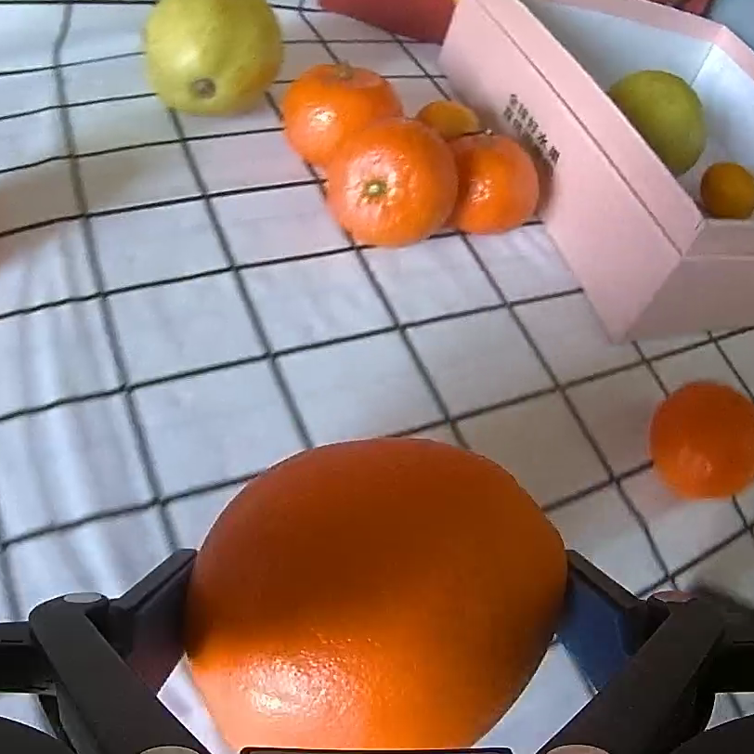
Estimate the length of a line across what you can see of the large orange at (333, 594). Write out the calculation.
Physical span: about 6.8 cm
Edges: (188, 594), (565, 594)
Apparent span = 565 - 188 = 377 px
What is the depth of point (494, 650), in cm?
11.0
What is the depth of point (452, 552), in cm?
11.5
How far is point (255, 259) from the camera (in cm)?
24.0
